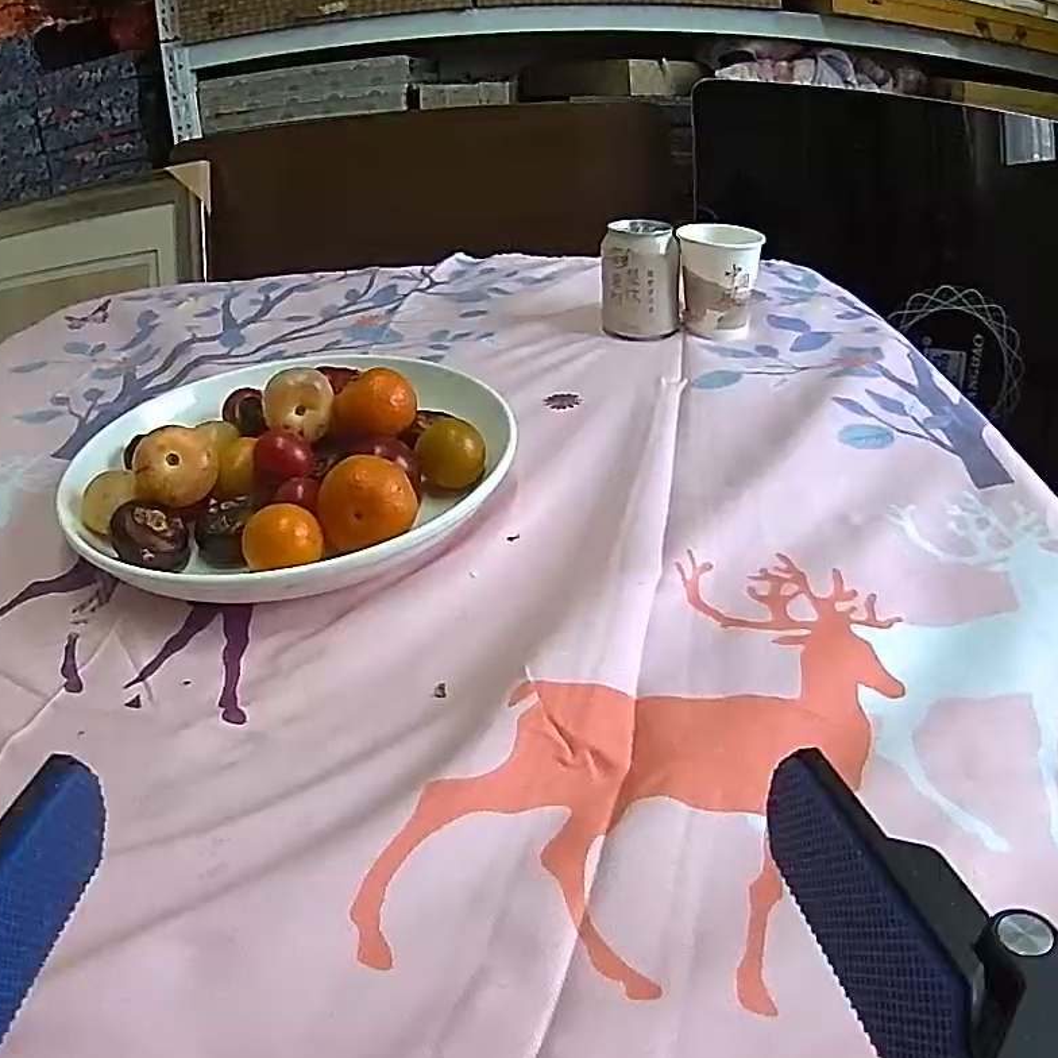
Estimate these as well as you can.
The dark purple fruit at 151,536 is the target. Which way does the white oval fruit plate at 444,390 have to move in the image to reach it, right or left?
Left.
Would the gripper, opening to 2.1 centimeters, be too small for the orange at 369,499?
Yep.
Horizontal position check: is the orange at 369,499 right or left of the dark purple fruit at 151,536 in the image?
Right.
